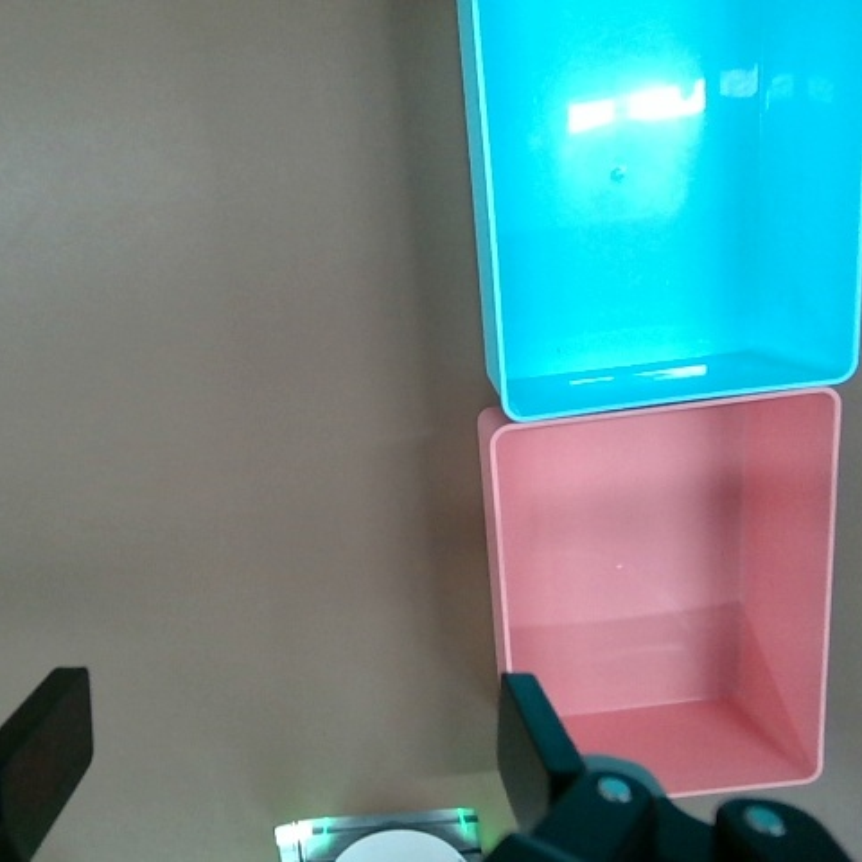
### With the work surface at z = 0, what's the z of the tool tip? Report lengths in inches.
16.1 inches

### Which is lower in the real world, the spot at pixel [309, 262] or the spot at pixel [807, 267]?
the spot at pixel [309, 262]

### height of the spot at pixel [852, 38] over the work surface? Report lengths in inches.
2.7 inches

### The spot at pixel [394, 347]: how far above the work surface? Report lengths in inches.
0.0 inches

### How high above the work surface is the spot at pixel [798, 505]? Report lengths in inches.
2.1 inches

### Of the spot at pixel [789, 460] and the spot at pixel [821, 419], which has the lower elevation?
the spot at pixel [789, 460]

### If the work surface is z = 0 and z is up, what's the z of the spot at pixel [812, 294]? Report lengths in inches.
2.0 inches

